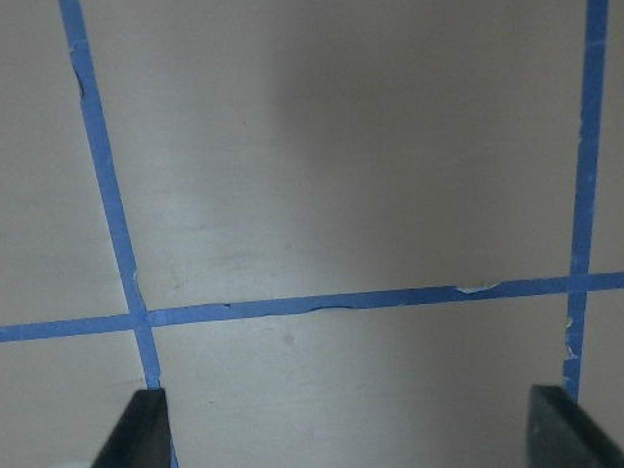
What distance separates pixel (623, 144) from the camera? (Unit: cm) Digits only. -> 29.8
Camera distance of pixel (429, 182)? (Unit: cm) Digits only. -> 30.6
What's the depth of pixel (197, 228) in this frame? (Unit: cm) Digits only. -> 31.6
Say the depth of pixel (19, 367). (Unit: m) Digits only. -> 0.345
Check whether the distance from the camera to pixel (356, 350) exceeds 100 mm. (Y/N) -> Y.
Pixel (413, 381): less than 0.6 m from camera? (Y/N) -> Y.
